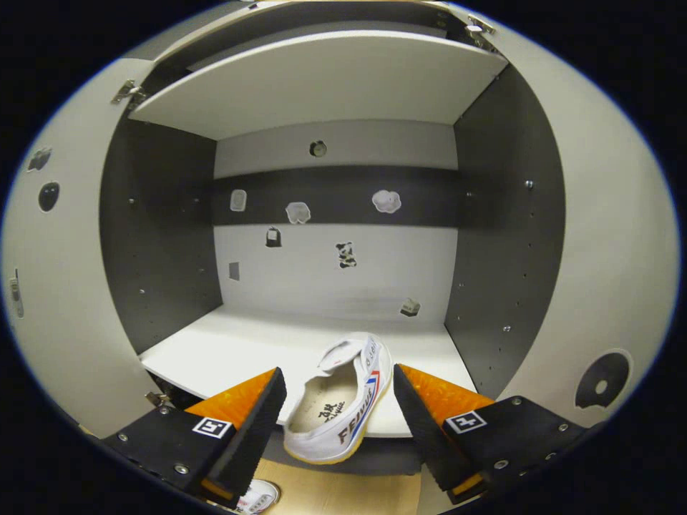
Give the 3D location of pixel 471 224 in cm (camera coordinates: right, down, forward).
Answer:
(19.8, -5.8, 30.9)

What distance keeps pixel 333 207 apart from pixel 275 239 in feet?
0.44

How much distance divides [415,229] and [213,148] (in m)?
0.47

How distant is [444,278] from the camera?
0.40m

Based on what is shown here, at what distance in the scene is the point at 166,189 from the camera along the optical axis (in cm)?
28.7

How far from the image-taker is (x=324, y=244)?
418 mm

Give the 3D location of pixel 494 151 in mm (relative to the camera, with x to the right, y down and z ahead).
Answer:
(190, -151, 210)

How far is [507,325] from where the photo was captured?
19.0 centimetres

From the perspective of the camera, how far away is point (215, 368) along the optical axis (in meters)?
0.25

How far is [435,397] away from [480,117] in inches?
14.12

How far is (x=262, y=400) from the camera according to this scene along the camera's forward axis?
93mm

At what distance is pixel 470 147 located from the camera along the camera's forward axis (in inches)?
10.92

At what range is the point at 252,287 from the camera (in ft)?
1.51

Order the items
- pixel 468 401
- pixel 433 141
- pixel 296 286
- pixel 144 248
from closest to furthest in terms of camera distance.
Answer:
pixel 468 401
pixel 144 248
pixel 433 141
pixel 296 286

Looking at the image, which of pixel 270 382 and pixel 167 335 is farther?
pixel 167 335

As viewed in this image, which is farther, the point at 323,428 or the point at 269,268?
the point at 269,268

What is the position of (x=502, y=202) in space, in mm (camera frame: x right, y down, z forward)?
(188, -74, 215)

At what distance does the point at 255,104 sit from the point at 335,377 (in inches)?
17.24

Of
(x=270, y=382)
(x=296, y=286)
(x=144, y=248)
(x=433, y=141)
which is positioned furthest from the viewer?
(x=296, y=286)

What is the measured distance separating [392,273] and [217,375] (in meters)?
0.35

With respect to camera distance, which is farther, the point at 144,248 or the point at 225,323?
the point at 225,323

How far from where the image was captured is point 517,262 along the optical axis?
186 millimetres

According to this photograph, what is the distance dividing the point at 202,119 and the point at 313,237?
0.33 m
